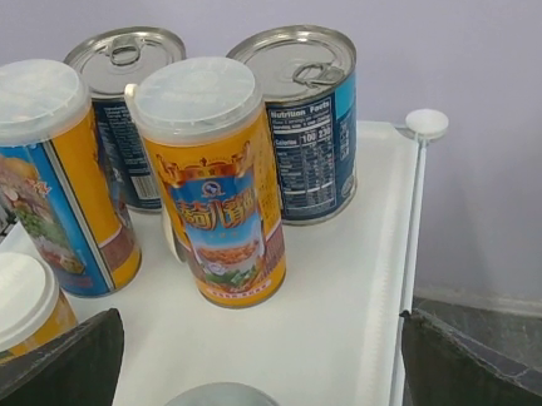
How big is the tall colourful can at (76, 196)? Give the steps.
Physical size ≈ 14.8 cm
Endpoints: (2, 67), (126, 282)
Apparent size = √((126 - 2)² + (282 - 67)²) = 248 px
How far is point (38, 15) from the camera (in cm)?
54.6
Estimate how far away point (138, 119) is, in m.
0.24
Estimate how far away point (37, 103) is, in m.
0.25
